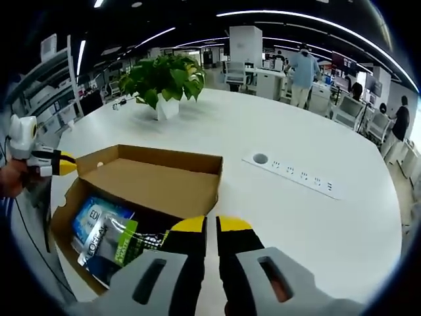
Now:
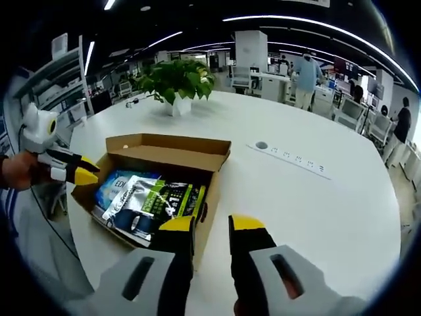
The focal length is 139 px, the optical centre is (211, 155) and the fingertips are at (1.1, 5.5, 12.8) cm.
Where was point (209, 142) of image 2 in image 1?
[197, 157]
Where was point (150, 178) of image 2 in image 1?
[122, 215]
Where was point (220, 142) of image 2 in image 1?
[209, 158]
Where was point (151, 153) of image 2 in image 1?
[129, 171]
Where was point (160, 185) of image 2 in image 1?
[133, 227]
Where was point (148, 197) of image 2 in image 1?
[121, 243]
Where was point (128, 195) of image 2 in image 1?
[100, 237]
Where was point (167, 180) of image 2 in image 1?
[139, 221]
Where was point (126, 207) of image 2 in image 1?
[99, 253]
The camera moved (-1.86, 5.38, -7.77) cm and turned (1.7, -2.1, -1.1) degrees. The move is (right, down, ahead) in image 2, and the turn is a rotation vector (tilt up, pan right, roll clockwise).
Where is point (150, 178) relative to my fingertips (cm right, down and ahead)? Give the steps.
Same point in image 1: (122, 215)
Lens distortion: too large to triangulate
Depth by eye ≈ 25.5 cm
Right of the camera ≈ -11.9 cm
Down from the camera ≈ 4.5 cm
From the fingertips = (right, down, depth) - fingertips = (-11.9, 4.5, 25.5) - (1.1, 5.5, 12.8) = (-13.0, -1.0, 12.7) cm
Between the fingers? no
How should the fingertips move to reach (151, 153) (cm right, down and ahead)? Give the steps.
Same point in image 1: (129, 171)
Lens distortion: too large to triangulate
Depth by eye ≈ 31.3 cm
Right of the camera ≈ -14.3 cm
Down from the camera ≈ -0.5 cm
From the fingertips = (right, down, depth) - fingertips = (-14.3, -0.5, 31.3) - (1.1, 5.5, 12.8) = (-15.4, -6.0, 18.5) cm
Between the fingers? no
